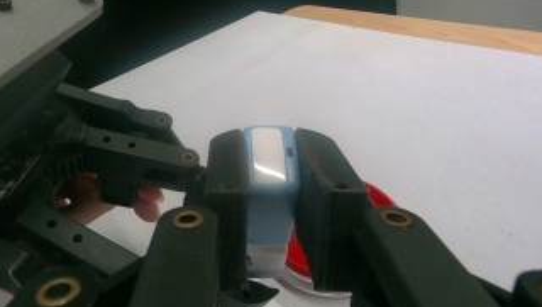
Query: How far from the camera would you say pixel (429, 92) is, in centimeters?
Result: 33.4 cm
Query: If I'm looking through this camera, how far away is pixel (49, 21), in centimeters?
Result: 9.4 cm
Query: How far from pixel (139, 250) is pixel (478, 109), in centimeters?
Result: 27.7 cm
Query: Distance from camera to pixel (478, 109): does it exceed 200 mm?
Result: yep
